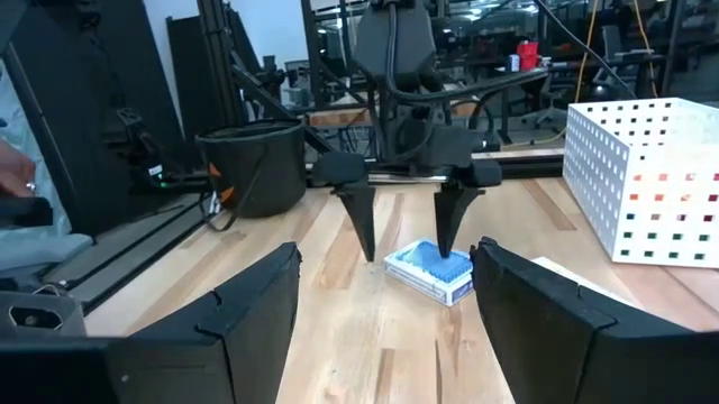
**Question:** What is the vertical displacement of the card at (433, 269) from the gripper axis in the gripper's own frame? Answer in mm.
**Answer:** Should be 139 millimeters down.

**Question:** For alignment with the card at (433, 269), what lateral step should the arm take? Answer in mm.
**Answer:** Best guess: 65 millimeters to the right.

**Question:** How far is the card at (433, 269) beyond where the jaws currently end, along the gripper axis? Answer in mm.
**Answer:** Roughly 224 millimeters ahead of the tips.

